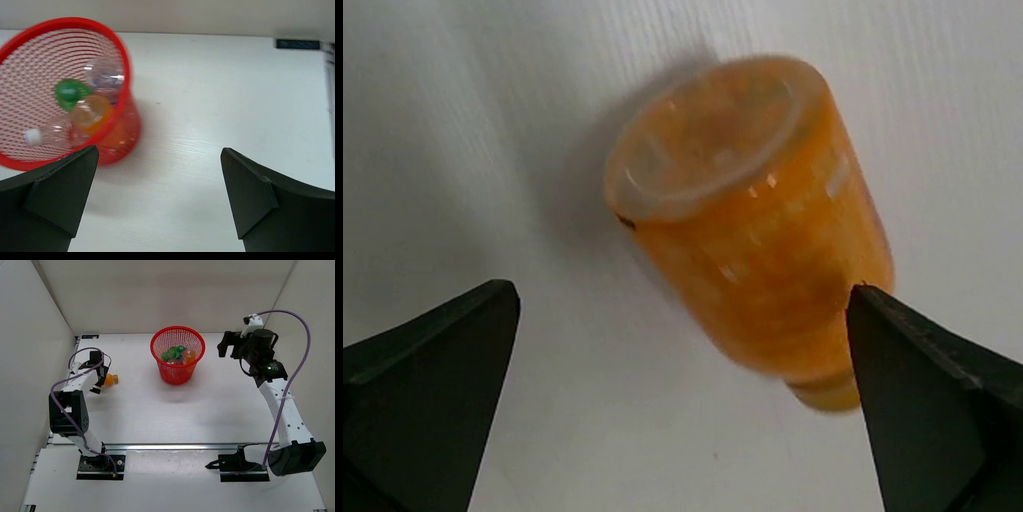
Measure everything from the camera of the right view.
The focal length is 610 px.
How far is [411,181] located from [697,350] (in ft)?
0.37

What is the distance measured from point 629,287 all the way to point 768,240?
0.08m

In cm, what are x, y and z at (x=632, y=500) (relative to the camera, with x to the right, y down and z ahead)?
(-1.9, 9.5, 24.1)

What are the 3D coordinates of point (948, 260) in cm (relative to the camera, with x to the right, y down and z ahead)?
(10.8, 0.2, 24.3)

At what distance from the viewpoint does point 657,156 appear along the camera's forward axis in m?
0.17

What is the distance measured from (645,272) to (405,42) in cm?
10.1

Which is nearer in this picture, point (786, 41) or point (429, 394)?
point (429, 394)

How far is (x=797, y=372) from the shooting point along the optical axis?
169mm

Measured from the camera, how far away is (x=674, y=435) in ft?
0.77

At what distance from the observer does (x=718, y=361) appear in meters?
0.23

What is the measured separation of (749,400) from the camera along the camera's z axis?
240 millimetres

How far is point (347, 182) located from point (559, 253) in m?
0.07

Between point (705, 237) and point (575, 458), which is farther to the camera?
point (575, 458)

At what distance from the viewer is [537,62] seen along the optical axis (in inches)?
7.04

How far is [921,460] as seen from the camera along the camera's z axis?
0.330 feet

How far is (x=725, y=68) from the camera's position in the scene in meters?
0.17

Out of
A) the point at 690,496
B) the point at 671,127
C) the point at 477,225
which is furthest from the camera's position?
the point at 690,496

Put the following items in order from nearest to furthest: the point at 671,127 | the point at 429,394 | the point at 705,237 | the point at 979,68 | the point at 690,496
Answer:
1. the point at 429,394
2. the point at 705,237
3. the point at 671,127
4. the point at 979,68
5. the point at 690,496

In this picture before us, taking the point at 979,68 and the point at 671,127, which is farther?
the point at 979,68

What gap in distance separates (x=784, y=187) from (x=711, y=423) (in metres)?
0.13

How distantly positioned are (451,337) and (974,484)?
9.1 centimetres

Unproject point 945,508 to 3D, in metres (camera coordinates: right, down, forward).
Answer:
(0.039, 0.038, 0.090)

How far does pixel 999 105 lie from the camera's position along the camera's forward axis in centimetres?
22.5
